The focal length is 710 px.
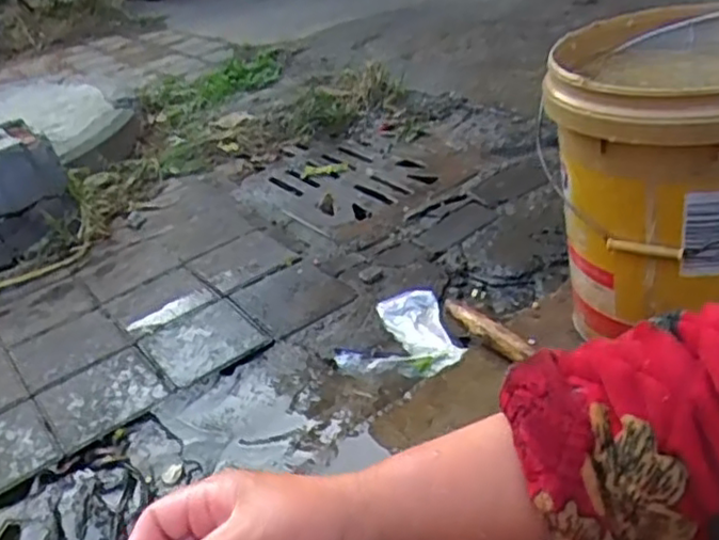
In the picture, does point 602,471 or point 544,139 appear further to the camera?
point 544,139

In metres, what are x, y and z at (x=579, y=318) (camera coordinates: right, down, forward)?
(0.303, 0.067, 0.975)

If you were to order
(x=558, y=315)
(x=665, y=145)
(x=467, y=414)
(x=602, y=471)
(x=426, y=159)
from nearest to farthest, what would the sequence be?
(x=602, y=471), (x=665, y=145), (x=467, y=414), (x=558, y=315), (x=426, y=159)

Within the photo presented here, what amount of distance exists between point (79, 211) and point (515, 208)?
1003 millimetres

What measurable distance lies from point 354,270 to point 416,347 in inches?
10.17

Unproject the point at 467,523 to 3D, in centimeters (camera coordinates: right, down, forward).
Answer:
(5.2, 12.1, 34.0)

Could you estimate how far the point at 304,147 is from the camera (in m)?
1.882

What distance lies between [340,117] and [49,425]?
1.072 m

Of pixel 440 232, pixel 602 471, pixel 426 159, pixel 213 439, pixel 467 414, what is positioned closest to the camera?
pixel 602 471

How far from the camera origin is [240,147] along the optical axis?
77.05 inches

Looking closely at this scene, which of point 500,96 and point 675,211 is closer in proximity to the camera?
point 675,211

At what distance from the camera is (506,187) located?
5.142 ft

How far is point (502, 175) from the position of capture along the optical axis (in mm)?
1599

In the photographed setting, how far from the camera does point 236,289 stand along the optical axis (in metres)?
1.426

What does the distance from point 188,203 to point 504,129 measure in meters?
0.828

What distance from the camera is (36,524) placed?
39.64 inches

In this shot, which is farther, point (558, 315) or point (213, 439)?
point (213, 439)

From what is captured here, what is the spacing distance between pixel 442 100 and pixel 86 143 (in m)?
0.962

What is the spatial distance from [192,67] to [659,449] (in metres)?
2.472

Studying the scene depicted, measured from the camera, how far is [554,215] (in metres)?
1.487

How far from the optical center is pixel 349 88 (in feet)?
6.751

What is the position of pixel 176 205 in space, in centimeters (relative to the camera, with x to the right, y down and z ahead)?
(-45.7, -16.1, 176.8)

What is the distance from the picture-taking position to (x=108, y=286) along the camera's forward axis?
151.1cm
